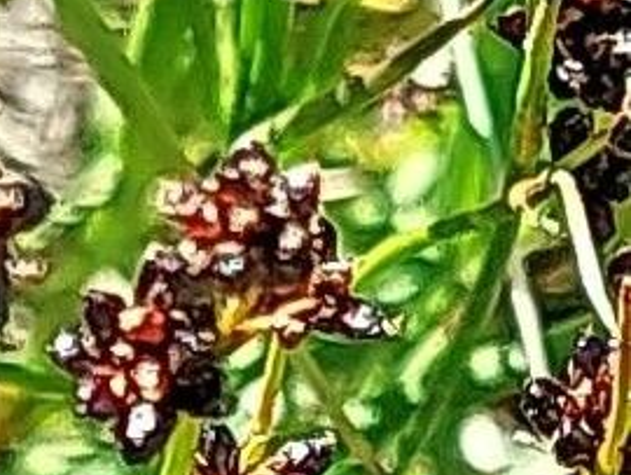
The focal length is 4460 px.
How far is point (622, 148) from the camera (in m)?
0.286
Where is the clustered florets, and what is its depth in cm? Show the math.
Location: (213, 298)
Edge pixels: (85, 412), (319, 207)
Span in the image = sqrt((319 - 85)**2 + (412 - 207)**2) = 311 px
True span ~ 1.7 cm
Depth = focal length * true span / span in the image = 4460 * 1.7 / 311 = 24.4 cm
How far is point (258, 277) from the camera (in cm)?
23.8
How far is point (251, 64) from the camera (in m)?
0.348
